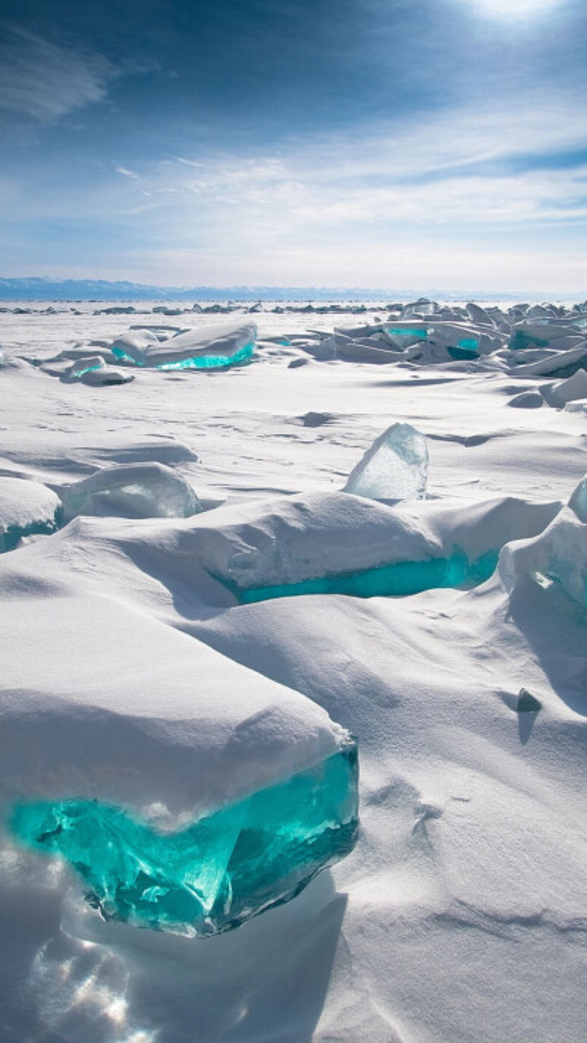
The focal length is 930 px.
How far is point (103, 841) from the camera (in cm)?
186.8
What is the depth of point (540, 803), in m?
2.11
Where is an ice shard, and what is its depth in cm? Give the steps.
Location: (204, 850)
Endpoints: (22, 841), (357, 829)
Size in the image = sqrt((357 - 22)^2 + (841 - 829)^2) = 335 px
Physical size: about 66.8 cm
Distance from the camera = focal length * physical size / size in the image = 930 * 66.8 / 335 = 185.4 cm
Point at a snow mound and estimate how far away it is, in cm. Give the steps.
Location: (339, 546)
Endpoints: (88, 542), (551, 520)
Size in the image = sqrt((551 - 88)^2 + (542 - 520)^2) = 464 px
Physical size: about 152.7 cm
Distance from the camera = focal length * physical size / size in the image = 930 * 152.7 / 464 = 306.1 cm
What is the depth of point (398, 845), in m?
2.01
